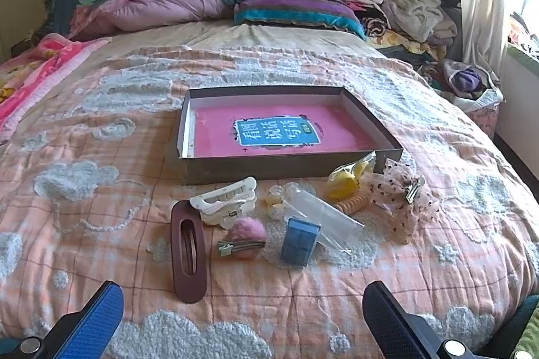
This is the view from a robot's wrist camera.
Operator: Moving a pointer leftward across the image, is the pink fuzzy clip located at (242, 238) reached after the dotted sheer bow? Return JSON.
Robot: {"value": "yes"}
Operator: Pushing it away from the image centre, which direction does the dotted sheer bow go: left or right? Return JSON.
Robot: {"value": "right"}
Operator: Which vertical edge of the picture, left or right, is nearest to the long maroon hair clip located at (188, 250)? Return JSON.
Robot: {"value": "left"}
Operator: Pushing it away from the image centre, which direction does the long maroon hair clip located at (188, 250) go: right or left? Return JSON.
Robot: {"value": "left"}
